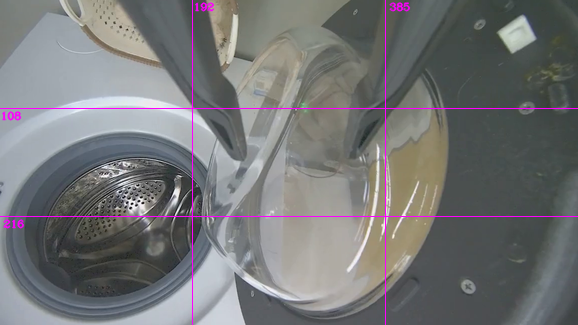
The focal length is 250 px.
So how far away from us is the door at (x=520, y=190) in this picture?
13.4 cm
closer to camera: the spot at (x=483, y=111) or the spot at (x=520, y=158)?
the spot at (x=520, y=158)
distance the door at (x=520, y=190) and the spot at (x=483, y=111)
5.5 cm
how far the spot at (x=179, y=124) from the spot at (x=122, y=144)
12.1 cm
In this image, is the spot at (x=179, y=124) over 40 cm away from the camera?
yes
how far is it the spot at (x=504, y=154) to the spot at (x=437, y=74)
7.9 cm
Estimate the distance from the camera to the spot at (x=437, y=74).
19.0 cm
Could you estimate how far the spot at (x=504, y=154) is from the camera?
14.5 cm
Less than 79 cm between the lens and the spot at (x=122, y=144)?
yes
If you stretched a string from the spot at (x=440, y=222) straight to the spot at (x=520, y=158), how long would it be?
5.9 cm
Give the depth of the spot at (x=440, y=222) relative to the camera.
16.5 cm
